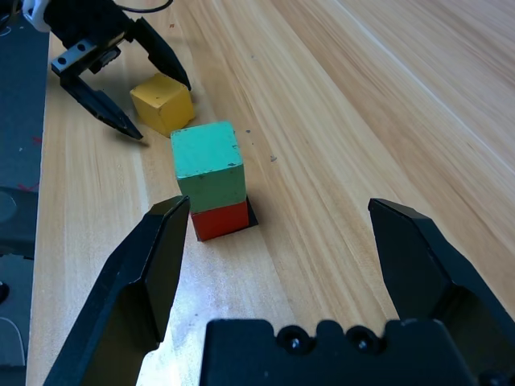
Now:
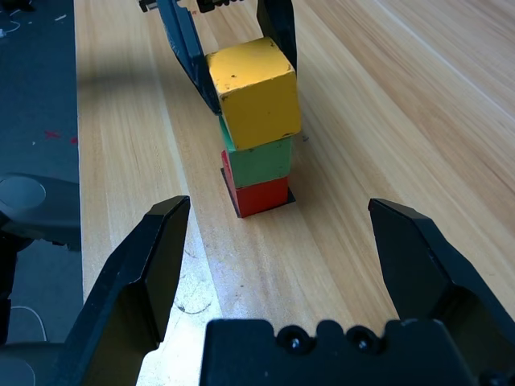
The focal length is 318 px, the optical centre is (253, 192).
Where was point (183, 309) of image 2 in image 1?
hidden
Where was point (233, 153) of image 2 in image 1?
[183, 179]
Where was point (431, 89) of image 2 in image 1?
[403, 109]
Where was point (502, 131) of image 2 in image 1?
[471, 154]
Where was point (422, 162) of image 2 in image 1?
[389, 185]
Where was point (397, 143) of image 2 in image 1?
[366, 165]
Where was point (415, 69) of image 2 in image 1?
[388, 88]
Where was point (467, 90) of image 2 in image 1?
[438, 111]
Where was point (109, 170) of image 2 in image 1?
[70, 189]
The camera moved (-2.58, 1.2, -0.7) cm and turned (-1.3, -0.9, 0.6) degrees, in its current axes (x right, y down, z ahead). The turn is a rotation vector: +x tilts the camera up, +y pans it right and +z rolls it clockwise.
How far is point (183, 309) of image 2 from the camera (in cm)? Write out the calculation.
Match in image 1: hidden, so can't triangulate
Estimated depth ≈ 21.3 cm
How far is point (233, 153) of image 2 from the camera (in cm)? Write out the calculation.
Match in image 1: (183, 179)
Lens distortion: small
With the camera's turn undone = (183, 179) rotated by (1.3, 0.9, -0.6) degrees = (188, 173)
Disparity in x = 188 − 233 = -45 px
Pixels from centre = 188 − 253 = -65 px
Depth = (focal length × move right − pixels from centre × move ahead) / disparity = (318 × (-2.58) − (-65) × (-0.7)) / (-45) = (-820.44 − 45.5) / (-45) = -865.94 / (-45) = 19.2 cm
